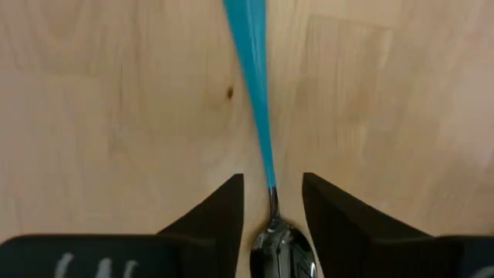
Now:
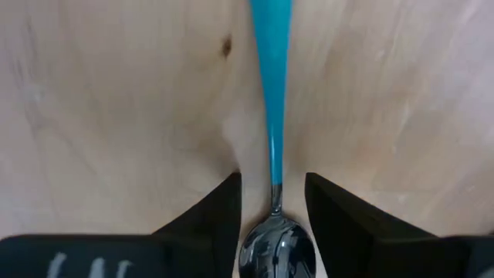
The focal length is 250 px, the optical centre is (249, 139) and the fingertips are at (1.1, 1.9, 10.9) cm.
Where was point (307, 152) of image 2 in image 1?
[293, 166]
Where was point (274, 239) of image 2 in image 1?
[277, 240]
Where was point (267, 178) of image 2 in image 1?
[265, 185]
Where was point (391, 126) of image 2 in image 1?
[353, 141]
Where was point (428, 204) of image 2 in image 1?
[411, 211]
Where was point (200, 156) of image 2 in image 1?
[216, 171]
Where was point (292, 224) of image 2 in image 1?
[290, 227]
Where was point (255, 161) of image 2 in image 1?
[255, 173]
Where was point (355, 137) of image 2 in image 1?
[327, 150]
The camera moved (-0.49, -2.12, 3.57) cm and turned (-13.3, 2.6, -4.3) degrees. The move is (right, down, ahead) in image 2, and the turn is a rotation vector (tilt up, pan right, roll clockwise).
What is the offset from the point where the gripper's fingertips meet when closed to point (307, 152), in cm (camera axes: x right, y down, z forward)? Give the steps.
Same point in image 1: (293, 166)
Lens distortion: small
Without the rotation = (293, 166) rotated by (13.3, -2.6, 4.3) degrees = (281, 111)
Shift in y = 111 - 152 = -41 px
Pixels from centre = 111 - 139 = -28 px
Depth = (focal length · move down - pixels from centre · move ahead) / shift = (250 · (-2.12) - (-28) · 3.57) / (-41) = (-530 - (-99.96)) / (-41) = -430.04 / (-41) = 10.5 cm
Right of the camera = (x - centre x) · depth / focal length = (307 - 249) · 10.5 / 250 = 2.4 cm
Down from the camera = (y - centre y) · depth / focal length = (152 - 139) · 10.5 / 250 = 0.5 cm
From the fingertips = (right, down, depth) - fingertips = (2.4, 0.5, 10.5) - (1.1, 1.9, 10.9) = (1.3, -1.4, -0.4) cm
Between the fingers? maybe
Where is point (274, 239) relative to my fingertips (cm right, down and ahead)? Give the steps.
Same point in image 1: (277, 240)
Lens distortion: small
Without the rotation = (277, 240) rotated by (13.3, -2.6, 4.3) degrees = (259, 178)
Shift in y = 178 - 239 = -61 px
Pixels from centre = 178 - 139 = 39 px
Depth = (focal length · move down - pixels from centre · move ahead) / shift = (250 · (-2.12) - 39 · 3.57) / (-61) = (-530 - 139.23) / (-61) = -669.23 / (-61) = 11.0 cm
Right of the camera = (x - centre x) · depth / focal length = (274 - 249) · 11.0 / 250 = 1.1 cm
Down from the camera = (y - centre y) · depth / focal length = (239 - 139) · 11.0 / 250 = 4.4 cm
From the fingertips = (right, down, depth) - fingertips = (1.1, 4.4, 11.0) - (1.1, 1.9, 10.9) = (0.0, 2.5, 0.1) cm
Between the fingers? no
